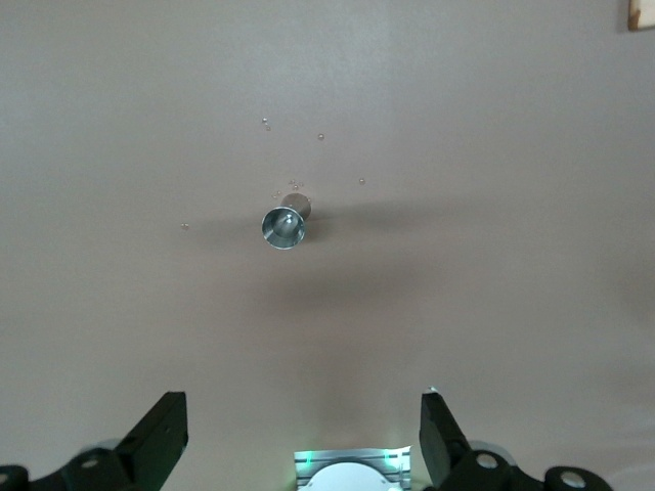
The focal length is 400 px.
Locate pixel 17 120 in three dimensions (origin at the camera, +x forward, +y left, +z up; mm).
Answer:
(523, 418, 173)

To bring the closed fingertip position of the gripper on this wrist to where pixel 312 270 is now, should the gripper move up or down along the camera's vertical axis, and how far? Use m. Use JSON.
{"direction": "up", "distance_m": 0.032}

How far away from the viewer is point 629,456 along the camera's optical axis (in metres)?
0.651

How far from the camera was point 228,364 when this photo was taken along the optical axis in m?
0.627

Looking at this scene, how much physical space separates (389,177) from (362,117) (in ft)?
0.281

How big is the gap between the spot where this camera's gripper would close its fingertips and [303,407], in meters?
0.521

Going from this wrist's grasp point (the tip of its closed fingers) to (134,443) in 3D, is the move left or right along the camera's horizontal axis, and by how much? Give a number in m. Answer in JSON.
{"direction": "left", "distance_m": 0.047}

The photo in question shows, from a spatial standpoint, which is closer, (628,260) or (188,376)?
(628,260)

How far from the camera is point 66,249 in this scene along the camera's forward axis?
57.7 centimetres

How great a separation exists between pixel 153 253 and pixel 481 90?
49.9cm

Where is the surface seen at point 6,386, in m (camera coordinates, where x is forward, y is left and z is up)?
(0.653, 0.539, -0.227)

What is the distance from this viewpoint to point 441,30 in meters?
0.475

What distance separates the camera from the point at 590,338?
0.591 m

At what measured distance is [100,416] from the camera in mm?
666

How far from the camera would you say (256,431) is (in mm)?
664

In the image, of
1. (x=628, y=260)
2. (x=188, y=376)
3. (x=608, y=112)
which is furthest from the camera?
(x=188, y=376)

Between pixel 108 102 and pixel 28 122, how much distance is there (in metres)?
0.116

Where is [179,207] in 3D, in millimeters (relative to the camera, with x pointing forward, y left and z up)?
(553, 212, 59)

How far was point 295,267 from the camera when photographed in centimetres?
57.3

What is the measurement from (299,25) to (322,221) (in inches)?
9.72

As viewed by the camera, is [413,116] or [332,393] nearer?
[413,116]

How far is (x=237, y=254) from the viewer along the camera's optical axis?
570 mm

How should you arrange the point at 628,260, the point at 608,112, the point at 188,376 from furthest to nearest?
the point at 188,376 → the point at 628,260 → the point at 608,112

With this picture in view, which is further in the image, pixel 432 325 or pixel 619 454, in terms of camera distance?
pixel 619 454

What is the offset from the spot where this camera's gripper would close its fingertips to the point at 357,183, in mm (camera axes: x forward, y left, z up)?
(370, -46, 151)

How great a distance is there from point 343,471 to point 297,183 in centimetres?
47.4
